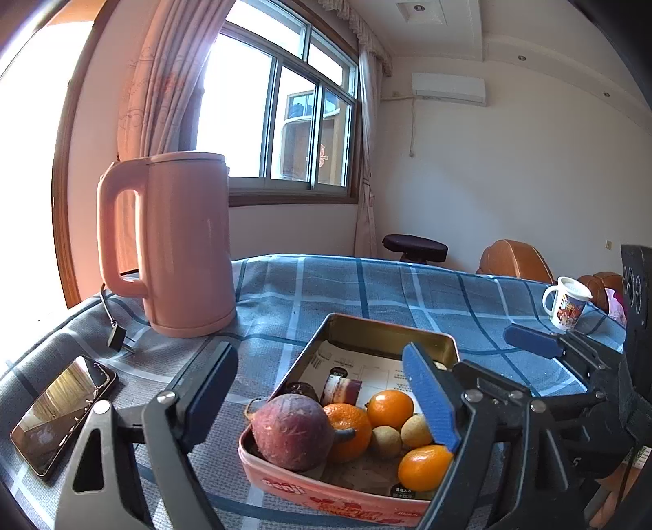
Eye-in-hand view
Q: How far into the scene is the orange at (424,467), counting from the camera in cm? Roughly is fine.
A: 12
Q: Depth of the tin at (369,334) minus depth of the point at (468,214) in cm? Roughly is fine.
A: -183
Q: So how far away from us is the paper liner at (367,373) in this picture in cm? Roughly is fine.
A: 25
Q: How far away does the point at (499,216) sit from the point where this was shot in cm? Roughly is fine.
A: 194
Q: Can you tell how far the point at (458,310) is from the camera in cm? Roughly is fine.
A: 39
